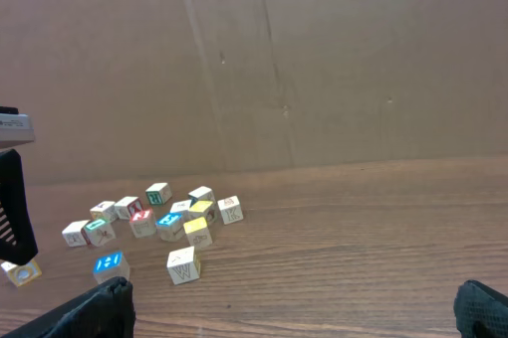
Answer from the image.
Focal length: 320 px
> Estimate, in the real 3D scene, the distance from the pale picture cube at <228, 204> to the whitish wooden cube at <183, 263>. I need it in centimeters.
13 cm.
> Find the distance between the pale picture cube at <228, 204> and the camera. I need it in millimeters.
494 mm.
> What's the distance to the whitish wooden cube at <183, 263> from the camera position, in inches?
15 in.
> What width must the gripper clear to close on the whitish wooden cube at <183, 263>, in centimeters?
4 cm.
